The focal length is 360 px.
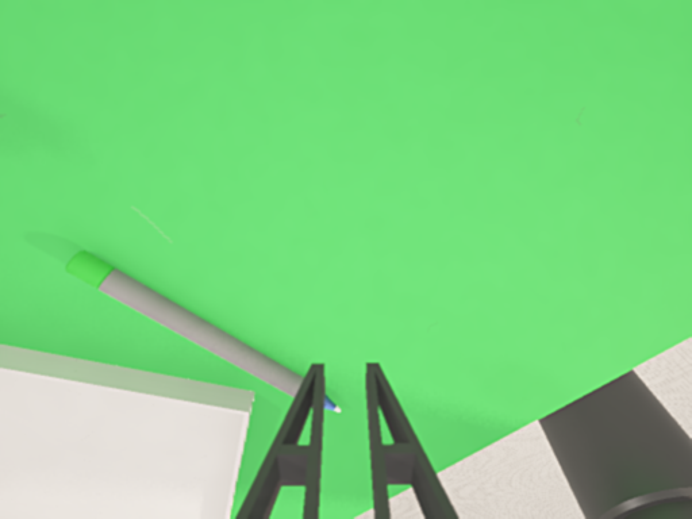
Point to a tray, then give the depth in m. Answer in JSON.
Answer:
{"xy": [115, 441], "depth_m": 0.225}

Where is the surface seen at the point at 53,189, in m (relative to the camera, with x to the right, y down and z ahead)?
(-0.115, -0.027, 0.141)

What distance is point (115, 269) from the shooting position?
0.510 ft

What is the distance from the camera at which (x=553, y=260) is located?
153mm

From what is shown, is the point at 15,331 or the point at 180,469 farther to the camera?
the point at 180,469

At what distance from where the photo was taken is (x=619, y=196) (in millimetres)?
138

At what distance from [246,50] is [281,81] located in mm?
14

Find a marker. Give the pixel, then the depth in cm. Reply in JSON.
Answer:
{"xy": [184, 322], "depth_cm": 16.3}

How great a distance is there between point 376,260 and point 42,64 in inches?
5.31

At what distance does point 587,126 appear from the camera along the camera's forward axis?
0.125m

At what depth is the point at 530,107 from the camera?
122 mm

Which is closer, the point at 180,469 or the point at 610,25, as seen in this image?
the point at 610,25

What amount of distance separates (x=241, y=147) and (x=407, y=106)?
6.1 centimetres

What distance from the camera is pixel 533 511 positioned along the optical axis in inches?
70.57

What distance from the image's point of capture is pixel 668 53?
11.3 centimetres

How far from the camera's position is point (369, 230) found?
14.7 cm

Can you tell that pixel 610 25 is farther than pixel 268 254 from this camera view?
No

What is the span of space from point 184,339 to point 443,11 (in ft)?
0.579

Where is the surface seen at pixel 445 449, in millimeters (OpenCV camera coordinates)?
(63, 120, 227)
